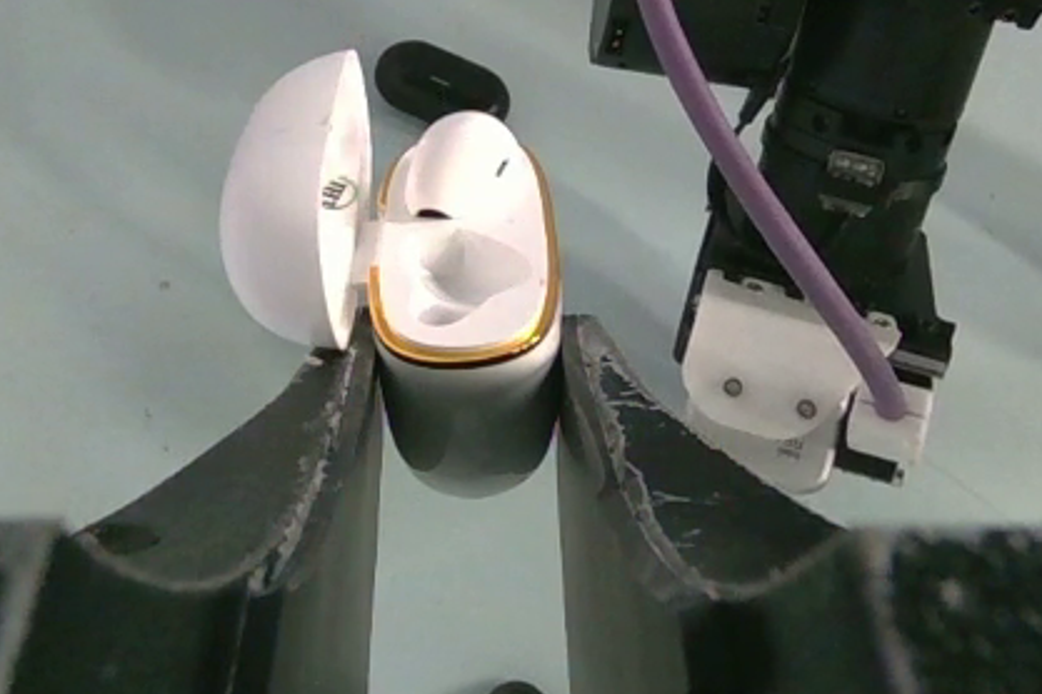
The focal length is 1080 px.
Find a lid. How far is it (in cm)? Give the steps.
Position in the image: (303, 151)
Edges: (224, 188), (366, 201)
Span in the image = sqrt((366 - 224)^2 + (201 - 188)^2) = 143 px
Real span: about 1.8 cm
Depth = focal length * real span / span in the image = 1080 * 1.8 / 143 = 13.6 cm
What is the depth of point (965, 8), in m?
0.29
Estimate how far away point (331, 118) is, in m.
0.14
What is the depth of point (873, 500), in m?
0.45
